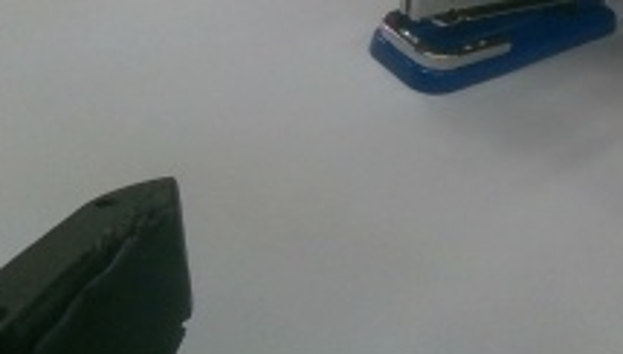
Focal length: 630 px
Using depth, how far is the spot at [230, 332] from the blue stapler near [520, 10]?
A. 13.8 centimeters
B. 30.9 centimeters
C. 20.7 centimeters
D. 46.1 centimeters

C

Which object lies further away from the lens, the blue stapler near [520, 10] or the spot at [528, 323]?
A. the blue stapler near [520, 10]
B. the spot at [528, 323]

A

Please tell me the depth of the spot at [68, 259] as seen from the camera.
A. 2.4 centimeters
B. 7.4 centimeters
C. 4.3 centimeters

B

